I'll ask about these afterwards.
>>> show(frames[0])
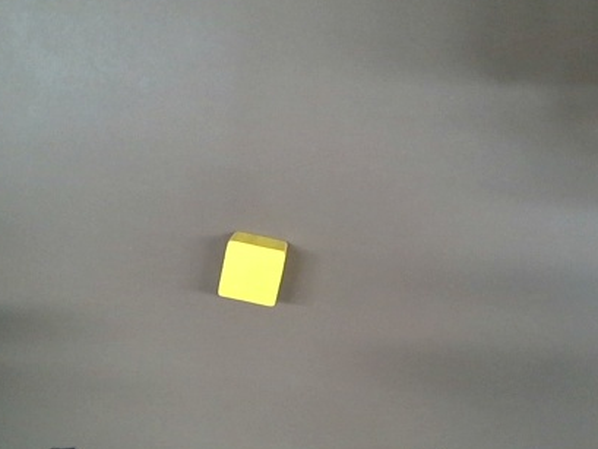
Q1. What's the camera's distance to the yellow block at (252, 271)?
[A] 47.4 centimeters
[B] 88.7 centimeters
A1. A

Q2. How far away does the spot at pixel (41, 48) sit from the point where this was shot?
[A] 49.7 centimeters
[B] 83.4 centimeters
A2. A

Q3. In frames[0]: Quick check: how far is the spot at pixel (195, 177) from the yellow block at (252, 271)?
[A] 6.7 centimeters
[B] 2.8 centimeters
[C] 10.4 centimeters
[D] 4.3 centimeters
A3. C

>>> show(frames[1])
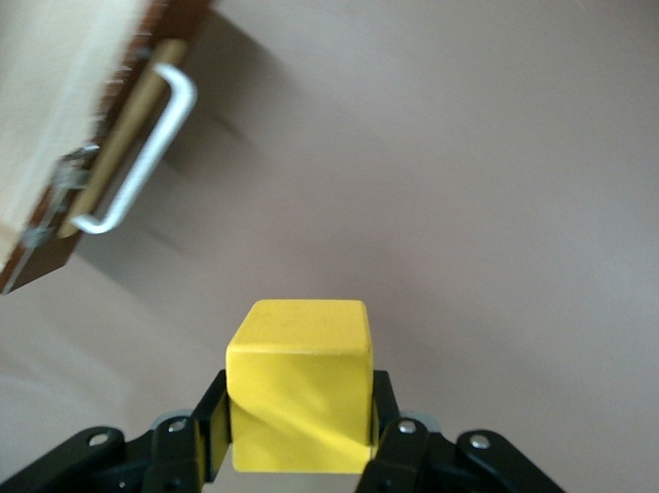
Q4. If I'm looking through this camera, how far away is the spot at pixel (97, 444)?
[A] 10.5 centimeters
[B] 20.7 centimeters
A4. A

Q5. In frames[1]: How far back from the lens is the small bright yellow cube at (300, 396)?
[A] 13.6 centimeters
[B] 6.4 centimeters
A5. A

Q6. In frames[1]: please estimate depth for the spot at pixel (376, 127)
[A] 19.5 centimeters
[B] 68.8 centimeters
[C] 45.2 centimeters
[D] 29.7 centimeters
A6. C

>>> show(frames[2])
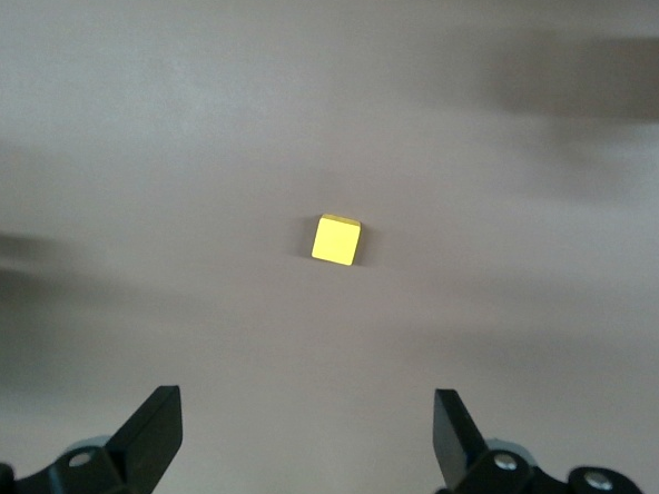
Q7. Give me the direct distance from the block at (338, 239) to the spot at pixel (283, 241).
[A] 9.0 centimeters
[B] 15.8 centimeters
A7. A

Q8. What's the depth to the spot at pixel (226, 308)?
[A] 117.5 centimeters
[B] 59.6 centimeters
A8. B

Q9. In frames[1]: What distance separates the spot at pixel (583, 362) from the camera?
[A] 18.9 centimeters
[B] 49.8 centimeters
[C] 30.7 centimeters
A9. B

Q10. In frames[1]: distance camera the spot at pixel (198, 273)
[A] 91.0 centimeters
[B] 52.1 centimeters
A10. B

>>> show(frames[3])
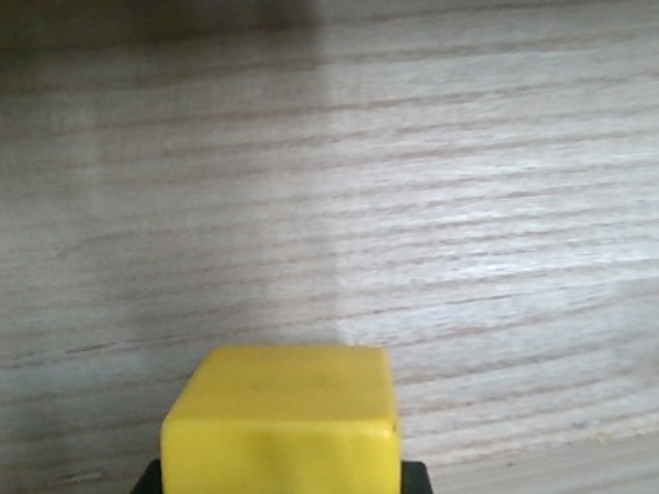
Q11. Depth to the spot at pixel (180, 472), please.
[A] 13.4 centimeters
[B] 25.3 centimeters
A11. A

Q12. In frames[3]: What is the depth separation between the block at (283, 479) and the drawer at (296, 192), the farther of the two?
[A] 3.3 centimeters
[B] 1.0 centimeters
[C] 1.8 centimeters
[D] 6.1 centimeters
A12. D

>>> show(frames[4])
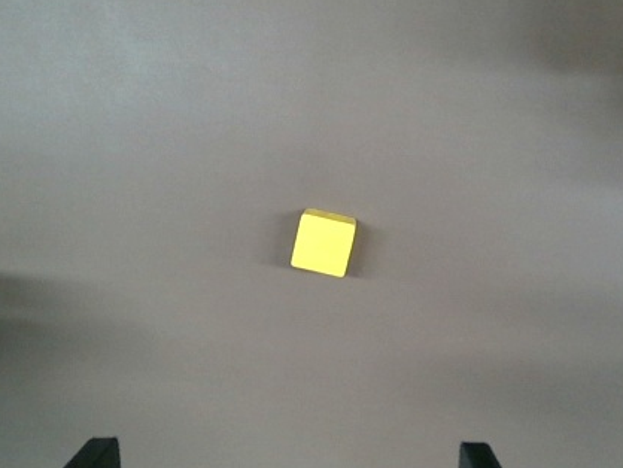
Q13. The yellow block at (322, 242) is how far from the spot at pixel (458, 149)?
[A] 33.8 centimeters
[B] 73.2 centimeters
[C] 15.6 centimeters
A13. C

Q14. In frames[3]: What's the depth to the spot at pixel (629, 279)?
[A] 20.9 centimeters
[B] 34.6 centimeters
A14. A

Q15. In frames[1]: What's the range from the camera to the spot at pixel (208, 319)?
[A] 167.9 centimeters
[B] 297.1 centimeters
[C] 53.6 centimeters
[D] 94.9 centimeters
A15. C

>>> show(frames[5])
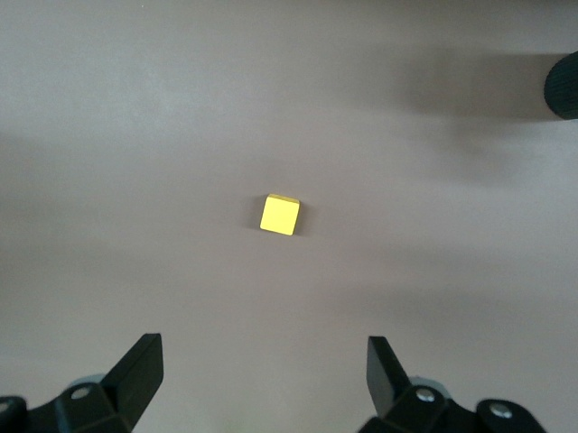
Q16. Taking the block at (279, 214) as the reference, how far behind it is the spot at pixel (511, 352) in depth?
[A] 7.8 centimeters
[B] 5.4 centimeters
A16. A

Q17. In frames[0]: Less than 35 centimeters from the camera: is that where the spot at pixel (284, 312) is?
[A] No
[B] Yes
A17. A

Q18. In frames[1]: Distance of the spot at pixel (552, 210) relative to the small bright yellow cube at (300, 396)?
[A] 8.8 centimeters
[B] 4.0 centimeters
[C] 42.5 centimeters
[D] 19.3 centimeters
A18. C

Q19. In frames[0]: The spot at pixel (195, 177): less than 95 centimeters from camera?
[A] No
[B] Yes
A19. B

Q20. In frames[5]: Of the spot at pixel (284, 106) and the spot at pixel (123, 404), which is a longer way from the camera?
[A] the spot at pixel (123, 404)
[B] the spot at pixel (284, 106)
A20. B

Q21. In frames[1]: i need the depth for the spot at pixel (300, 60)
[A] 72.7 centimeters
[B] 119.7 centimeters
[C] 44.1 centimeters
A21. C

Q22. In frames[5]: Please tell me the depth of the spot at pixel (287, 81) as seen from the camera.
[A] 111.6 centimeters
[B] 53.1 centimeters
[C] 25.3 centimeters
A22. B

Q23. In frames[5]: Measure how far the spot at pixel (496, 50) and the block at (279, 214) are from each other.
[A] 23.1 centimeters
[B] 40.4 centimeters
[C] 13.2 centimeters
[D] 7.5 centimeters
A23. B

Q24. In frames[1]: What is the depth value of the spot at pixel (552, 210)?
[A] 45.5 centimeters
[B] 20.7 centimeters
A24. A

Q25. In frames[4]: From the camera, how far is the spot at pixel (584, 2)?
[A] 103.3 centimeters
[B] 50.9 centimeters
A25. B

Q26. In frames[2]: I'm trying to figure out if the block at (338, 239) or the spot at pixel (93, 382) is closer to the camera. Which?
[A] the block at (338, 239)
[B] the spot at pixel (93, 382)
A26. A

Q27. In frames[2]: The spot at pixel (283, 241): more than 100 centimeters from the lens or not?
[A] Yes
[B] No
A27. B

